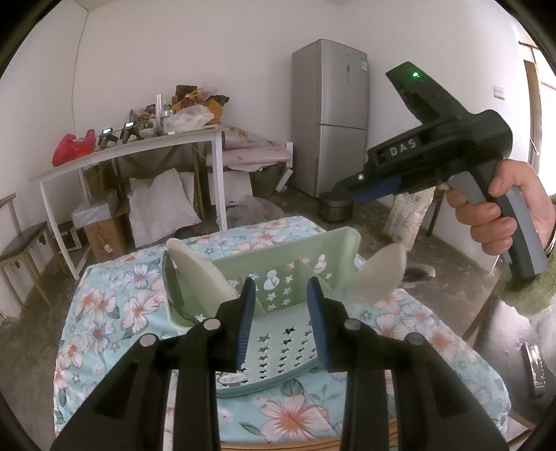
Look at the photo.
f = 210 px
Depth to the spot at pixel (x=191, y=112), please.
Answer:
86.9 centimeters
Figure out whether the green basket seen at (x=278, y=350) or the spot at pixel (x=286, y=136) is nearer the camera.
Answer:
the green basket seen at (x=278, y=350)
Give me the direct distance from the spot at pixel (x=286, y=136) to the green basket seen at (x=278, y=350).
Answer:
237.6 centimeters
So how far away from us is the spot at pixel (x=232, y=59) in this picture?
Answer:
158.1 centimeters
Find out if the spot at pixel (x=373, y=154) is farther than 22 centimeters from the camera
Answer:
no
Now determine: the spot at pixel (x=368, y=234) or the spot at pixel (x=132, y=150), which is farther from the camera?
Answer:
the spot at pixel (x=368, y=234)
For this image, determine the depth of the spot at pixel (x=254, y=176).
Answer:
189.7 centimeters
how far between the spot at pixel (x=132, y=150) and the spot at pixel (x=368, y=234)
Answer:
155.9 centimeters
